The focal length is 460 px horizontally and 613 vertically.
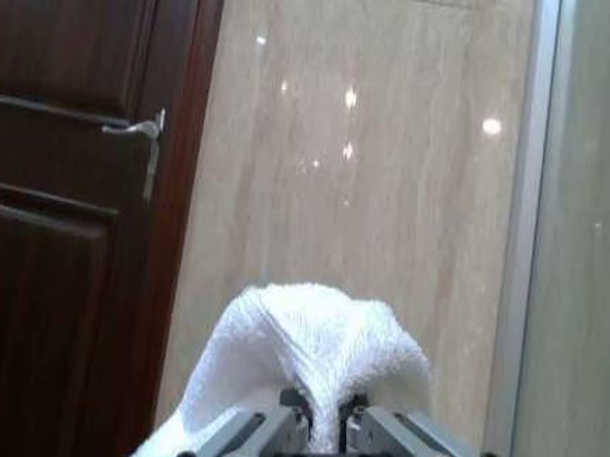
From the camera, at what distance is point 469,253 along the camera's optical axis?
25.94 inches

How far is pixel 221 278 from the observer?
70.8cm

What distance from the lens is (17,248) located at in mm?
870

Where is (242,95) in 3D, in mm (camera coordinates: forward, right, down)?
(745, -102, -162)

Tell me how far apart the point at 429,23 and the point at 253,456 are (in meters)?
0.69

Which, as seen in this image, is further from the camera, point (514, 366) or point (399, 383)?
point (514, 366)

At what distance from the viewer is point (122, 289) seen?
32.73 inches

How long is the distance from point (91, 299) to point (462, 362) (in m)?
0.66

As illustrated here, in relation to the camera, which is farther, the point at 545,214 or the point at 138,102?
the point at 138,102

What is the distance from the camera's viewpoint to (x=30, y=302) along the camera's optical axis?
0.85 metres

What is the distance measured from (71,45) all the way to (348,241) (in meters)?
0.65

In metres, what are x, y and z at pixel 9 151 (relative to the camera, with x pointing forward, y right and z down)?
(0.897, -0.593, -0.115)

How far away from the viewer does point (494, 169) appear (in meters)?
0.67

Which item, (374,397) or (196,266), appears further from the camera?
(196,266)

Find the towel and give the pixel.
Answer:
(314, 351)

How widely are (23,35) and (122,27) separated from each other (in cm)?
21.8

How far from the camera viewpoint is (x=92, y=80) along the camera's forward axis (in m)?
0.90

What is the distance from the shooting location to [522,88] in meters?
0.68
